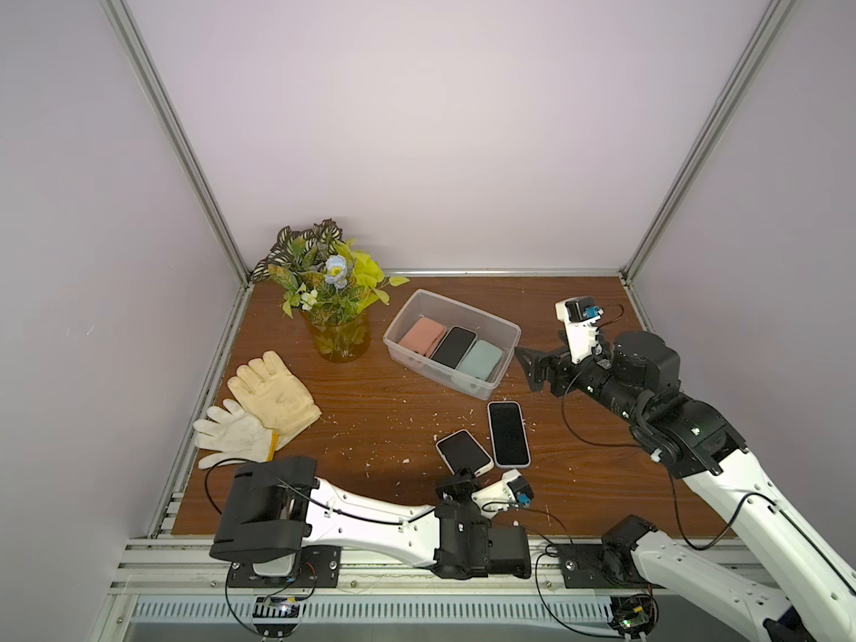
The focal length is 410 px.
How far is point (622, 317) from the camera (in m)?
1.133
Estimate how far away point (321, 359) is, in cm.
104.4
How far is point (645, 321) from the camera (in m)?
1.181
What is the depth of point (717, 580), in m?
0.529
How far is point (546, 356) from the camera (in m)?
0.586
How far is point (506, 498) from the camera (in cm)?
64.3
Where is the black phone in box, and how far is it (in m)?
(452, 350), 1.046 m
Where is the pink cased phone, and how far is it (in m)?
(424, 337), 1.066 m
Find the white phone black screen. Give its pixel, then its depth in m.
(507, 424), 0.920 m
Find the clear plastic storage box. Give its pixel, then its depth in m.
(460, 347), 1.048 m
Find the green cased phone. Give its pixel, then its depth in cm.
(482, 354), 103.6 cm
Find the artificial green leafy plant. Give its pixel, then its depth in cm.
(328, 279), 87.0 cm
